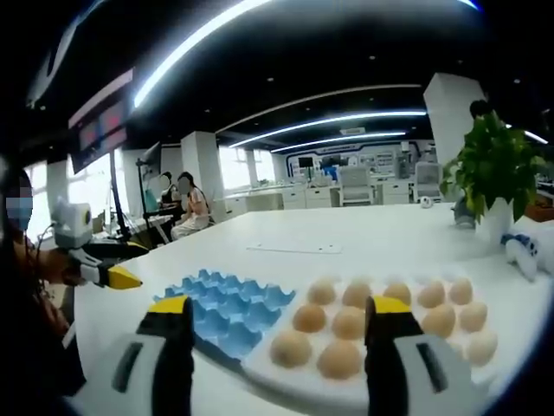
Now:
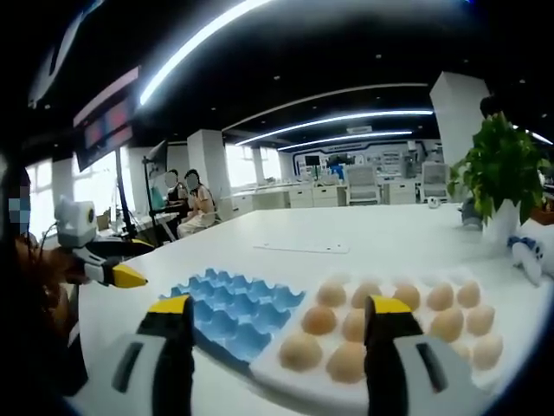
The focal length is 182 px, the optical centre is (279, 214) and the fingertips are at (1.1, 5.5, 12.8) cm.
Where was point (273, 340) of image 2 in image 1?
[264, 338]
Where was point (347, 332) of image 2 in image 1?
[337, 329]
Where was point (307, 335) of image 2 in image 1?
[298, 333]
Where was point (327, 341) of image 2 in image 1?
[317, 338]
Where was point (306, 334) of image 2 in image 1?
[297, 332]
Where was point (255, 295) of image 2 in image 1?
[247, 294]
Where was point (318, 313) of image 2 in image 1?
[308, 311]
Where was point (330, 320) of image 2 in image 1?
[320, 318]
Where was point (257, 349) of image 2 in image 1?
[248, 347]
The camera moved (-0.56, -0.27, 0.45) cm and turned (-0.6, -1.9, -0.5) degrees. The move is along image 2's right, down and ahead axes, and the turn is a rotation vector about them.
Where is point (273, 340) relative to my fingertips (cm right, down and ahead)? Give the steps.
Same point in image 1: (264, 338)
Lens distortion: too large to triangulate
Depth ≈ 16.5 cm
Right of the camera ≈ -0.6 cm
Down from the camera ≈ 13.8 cm
From the fingertips = (right, down, depth) - fingertips = (-0.6, 13.8, 16.5) - (1.1, 5.5, 12.8) = (-1.7, 8.3, 3.7) cm
If I closed now, would that point be between the fingertips? no
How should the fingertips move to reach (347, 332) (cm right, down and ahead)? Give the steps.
Same point in image 1: (337, 329)
Lens distortion: too large to triangulate
Depth ≈ 15.3 cm
Right of the camera ≈ 7.2 cm
Down from the camera ≈ 12.5 cm
From the fingertips = (right, down, depth) - fingertips = (7.2, 12.5, 15.3) - (1.1, 5.5, 12.8) = (6.1, 7.0, 2.5) cm
If I closed now, would that point be between the fingertips? no
